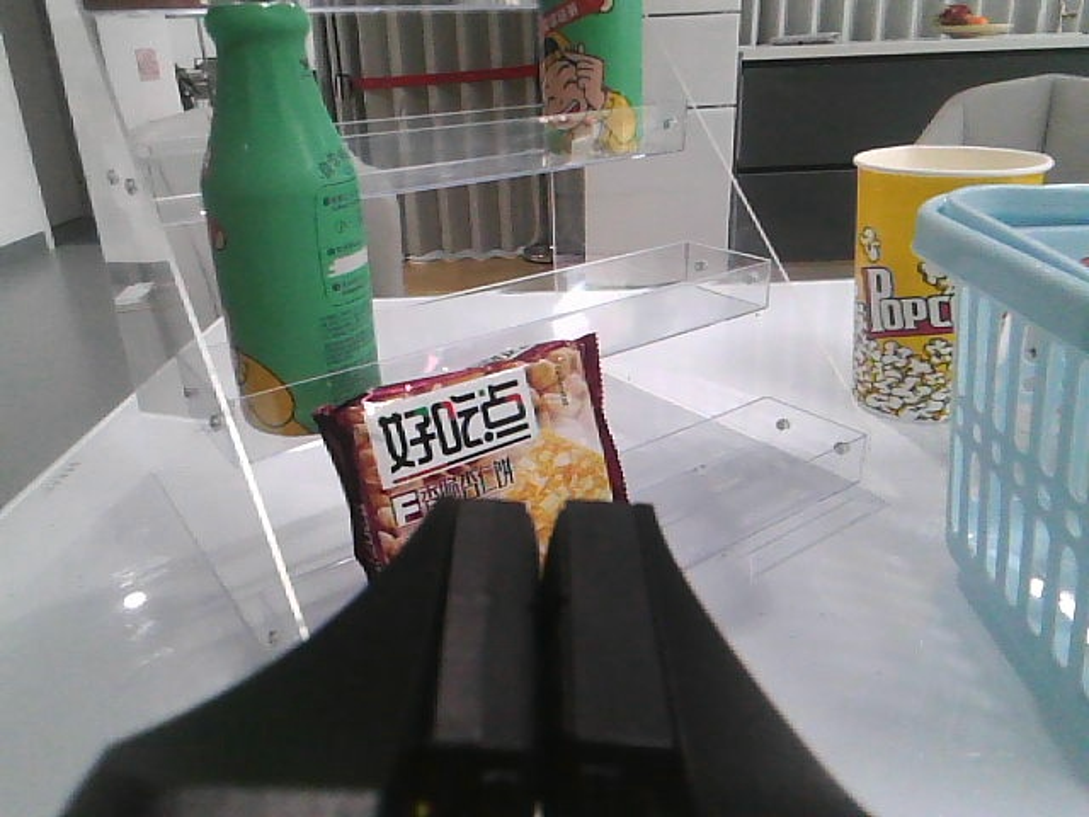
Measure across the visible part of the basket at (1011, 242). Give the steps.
True size ≈ 21.1 cm
Edge pixels: (1001, 186), (1001, 644)
Size in pixels = 644 - 186 = 458 px
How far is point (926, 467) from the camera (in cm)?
53.8
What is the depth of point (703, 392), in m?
0.666
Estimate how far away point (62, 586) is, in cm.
45.6
